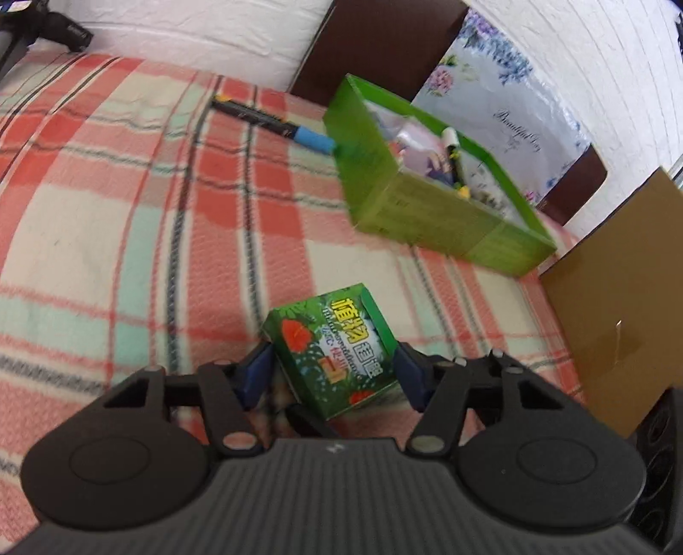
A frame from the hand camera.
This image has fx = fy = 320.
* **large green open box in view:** Y
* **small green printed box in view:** Y
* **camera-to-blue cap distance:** 29.8 cm
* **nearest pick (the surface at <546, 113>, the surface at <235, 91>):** the surface at <235, 91>
